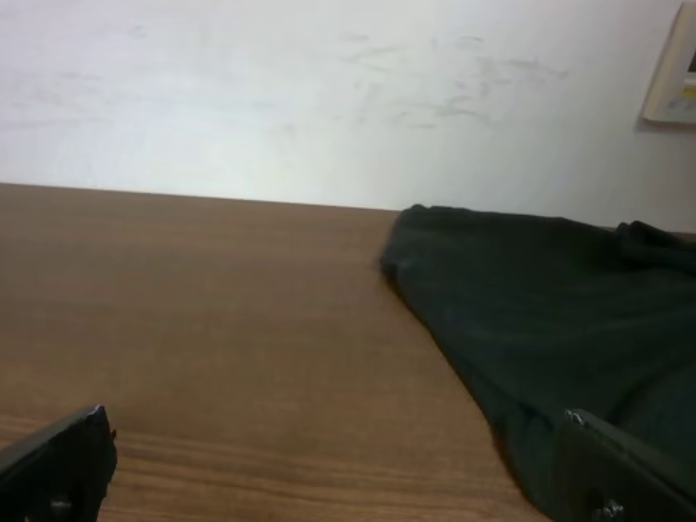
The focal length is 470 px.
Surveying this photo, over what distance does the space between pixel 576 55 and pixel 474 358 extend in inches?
15.62

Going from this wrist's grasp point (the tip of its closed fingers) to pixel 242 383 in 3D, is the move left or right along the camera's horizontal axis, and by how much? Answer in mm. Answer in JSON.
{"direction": "left", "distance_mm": 73}

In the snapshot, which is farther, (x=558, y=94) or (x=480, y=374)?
(x=558, y=94)

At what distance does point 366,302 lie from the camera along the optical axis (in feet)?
1.46

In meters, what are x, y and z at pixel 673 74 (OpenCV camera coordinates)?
(0.381, -0.218, 0.558)

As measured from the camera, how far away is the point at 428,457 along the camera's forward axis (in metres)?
0.30

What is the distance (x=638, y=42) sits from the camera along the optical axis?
1.780 ft

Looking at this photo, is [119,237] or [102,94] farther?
[102,94]

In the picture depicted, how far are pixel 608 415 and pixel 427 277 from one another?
197 mm

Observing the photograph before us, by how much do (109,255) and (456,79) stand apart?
440 millimetres

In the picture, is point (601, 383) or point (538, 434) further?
point (601, 383)

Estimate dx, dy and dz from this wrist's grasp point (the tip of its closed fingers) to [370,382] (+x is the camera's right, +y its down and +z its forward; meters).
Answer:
(0.020, 0.056, 0.258)

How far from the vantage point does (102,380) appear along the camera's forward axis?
1.090 ft

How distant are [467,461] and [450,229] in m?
0.33

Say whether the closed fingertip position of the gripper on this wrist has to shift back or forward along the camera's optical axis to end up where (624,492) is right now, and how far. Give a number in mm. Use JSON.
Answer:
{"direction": "back", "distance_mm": 20}

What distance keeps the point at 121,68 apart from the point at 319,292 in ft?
1.22

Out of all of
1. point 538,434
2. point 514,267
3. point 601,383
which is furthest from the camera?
point 514,267

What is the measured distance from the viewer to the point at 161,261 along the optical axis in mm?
480

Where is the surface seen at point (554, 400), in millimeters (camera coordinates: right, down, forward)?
(146, 99, 336)

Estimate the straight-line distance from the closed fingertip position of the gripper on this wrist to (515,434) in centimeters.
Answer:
25.3

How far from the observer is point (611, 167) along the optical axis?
618 mm

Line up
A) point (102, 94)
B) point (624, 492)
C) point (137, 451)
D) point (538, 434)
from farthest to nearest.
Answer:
point (102, 94) → point (538, 434) → point (137, 451) → point (624, 492)

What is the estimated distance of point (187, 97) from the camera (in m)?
0.57

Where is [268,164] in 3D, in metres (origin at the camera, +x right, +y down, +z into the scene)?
(-0.103, -0.126, 0.610)

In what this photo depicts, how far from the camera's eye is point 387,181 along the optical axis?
0.62 m

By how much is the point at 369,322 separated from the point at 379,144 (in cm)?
27.3

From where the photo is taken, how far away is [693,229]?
2.177 feet
